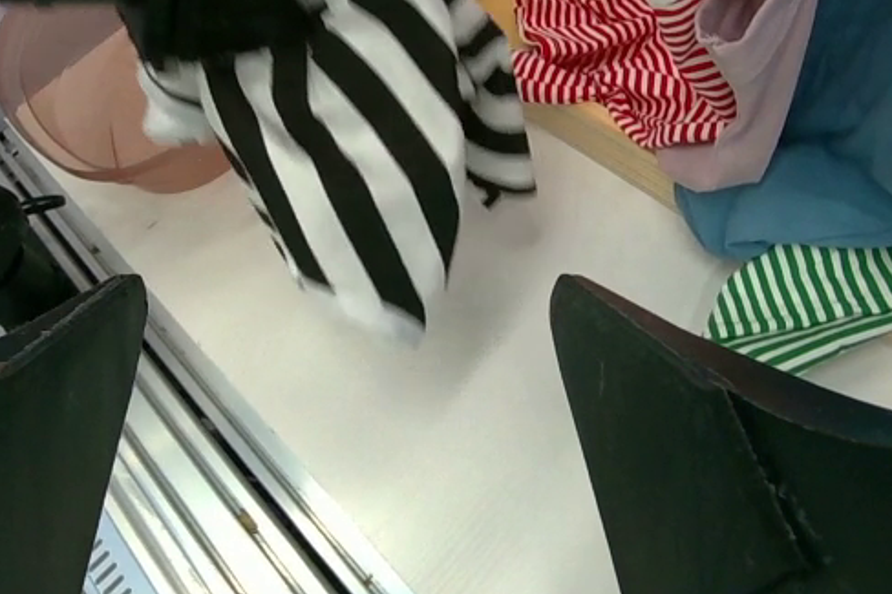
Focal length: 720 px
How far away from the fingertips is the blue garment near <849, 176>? 42.4 centimetres
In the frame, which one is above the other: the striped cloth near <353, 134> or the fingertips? the striped cloth near <353, 134>
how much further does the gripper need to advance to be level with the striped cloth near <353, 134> 16.8 centimetres
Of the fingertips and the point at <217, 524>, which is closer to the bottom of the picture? the point at <217, 524>
